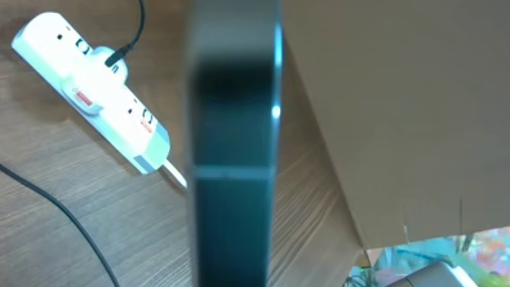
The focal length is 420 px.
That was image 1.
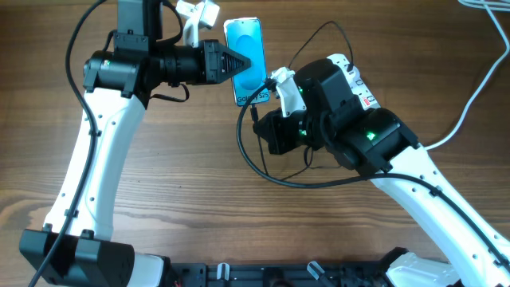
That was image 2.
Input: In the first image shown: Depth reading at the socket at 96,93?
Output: 417 millimeters, roughly.
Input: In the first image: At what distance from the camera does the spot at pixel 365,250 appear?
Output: About 989 millimeters from the camera.
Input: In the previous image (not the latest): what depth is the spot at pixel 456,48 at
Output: About 778 millimeters from the camera.
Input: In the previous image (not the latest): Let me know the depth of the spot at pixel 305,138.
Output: 885 millimeters or so.
